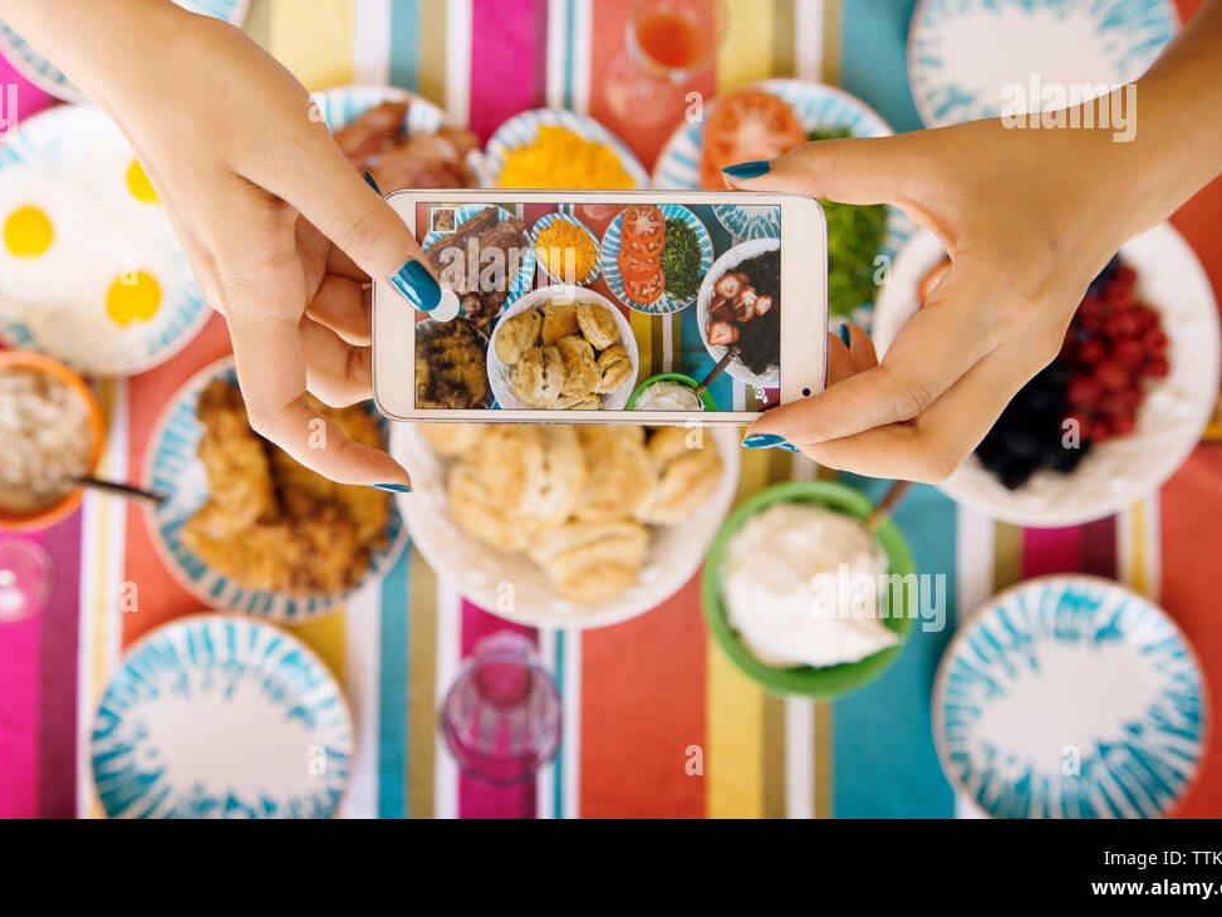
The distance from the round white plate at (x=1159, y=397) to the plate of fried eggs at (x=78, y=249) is 83.7 cm.
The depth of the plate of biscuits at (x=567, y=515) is 75.1 cm.
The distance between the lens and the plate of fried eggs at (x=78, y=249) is 82.4 cm.
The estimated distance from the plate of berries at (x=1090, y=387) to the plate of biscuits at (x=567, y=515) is 39.8 cm.
